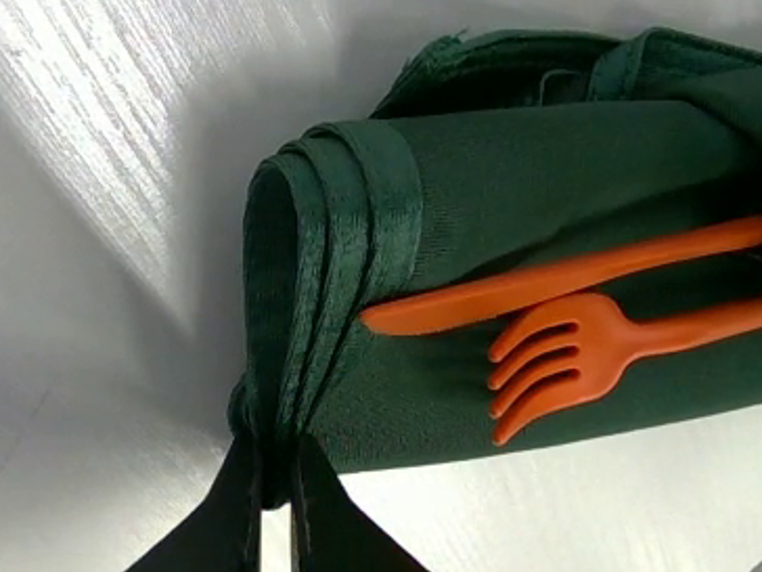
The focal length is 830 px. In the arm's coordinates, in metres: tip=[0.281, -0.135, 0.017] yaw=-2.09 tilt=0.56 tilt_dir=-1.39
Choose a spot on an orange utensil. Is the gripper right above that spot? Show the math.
Orange utensil: at (461, 304)
Spot straight below the gripper: (257, 435)
Error right in the picture ~ 0.027 m
Error up in the picture ~ 0.032 m
Picture right, in the arm's axes = (cos(yaw), sin(yaw)) = (cos(-2.09), sin(-2.09)) = (-0.496, -0.868)
Picture up, in the arm's axes = (-sin(yaw), cos(yaw)) = (0.868, -0.496)
Move = error right * picture right + error up * picture up = 0.027 * (-0.496, -0.868) + 0.032 * (0.868, -0.496) = (0.014, -0.039) m
Goal = tip + move = (0.281, -0.135) + (0.014, -0.039) = (0.295, -0.174) m
Distance to move = sqrt(0.014**2 + (-0.039)**2) = 0.041 m
Lined up (within 0.02 m)? 0.041 >= 0.02, so no
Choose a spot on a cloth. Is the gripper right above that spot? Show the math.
Cloth: at (516, 147)
Spot straight below the gripper: (257, 435)
Error right in the picture ~ 0.038 m
Error up in the picture ~ 0.055 m
Picture right, in the arm's axes = (cos(yaw), sin(yaw)) = (cos(-2.09), sin(-2.09)) = (-0.496, -0.868)
Picture up, in the arm's axes = (-sin(yaw), cos(yaw)) = (0.868, -0.496)
Move = error right * picture right + error up * picture up = 0.038 * (-0.496, -0.868) + 0.055 * (0.868, -0.496) = (0.029, -0.060) m
Goal = tip + move = (0.281, -0.135) + (0.029, -0.060) = (0.310, -0.195) m
Distance to move = sqrt(0.029**2 + (-0.060)**2) = 0.067 m
Lined up (within 0.02 m)? 0.067 >= 0.02, so no
